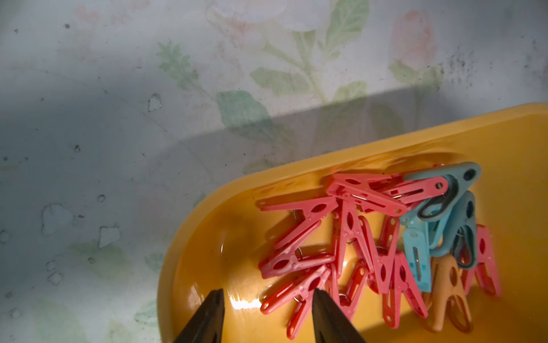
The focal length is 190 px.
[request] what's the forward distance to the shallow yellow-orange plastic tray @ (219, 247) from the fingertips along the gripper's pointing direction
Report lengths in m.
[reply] 0.041 m
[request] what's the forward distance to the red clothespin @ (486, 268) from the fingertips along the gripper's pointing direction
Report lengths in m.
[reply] 0.046 m
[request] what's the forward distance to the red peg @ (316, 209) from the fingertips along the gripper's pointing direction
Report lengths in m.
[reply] 0.056 m
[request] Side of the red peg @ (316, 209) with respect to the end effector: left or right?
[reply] right
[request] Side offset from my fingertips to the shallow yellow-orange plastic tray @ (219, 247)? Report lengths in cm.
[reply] left by 3.5 cm
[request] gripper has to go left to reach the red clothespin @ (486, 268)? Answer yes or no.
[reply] no
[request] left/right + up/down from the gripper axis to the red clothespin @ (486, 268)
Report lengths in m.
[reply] right by 0.175 m, then down by 0.039 m
